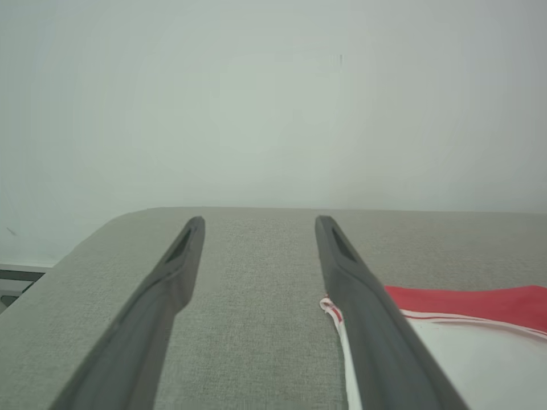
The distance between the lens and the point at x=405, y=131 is 0.596 m.
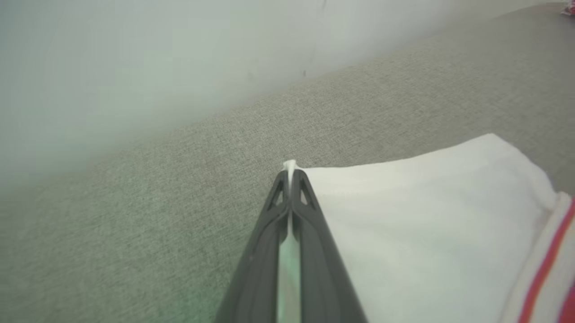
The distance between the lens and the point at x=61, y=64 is 0.207 m.
